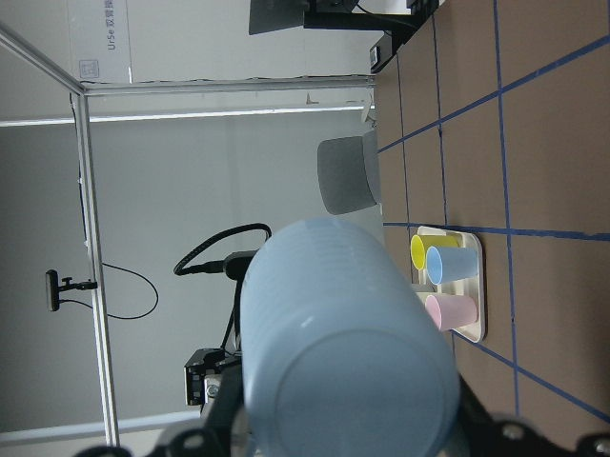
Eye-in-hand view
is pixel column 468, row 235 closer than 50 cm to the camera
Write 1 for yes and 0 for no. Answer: 0
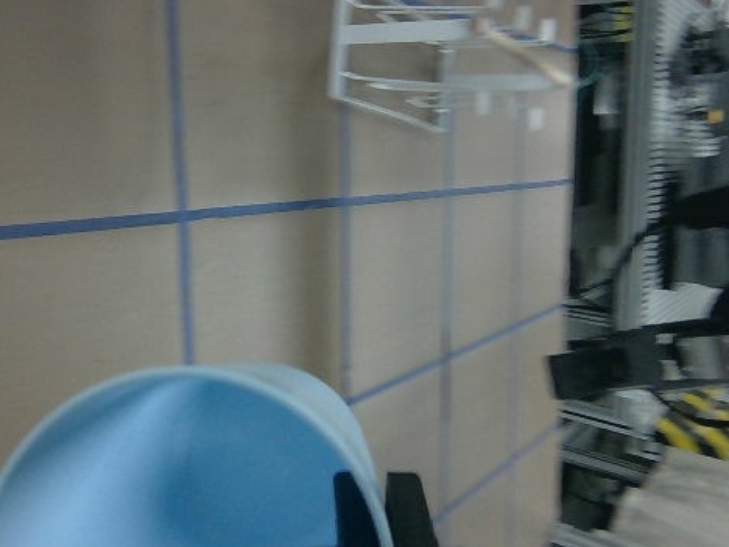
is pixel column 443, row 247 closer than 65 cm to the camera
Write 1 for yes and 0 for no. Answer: 0
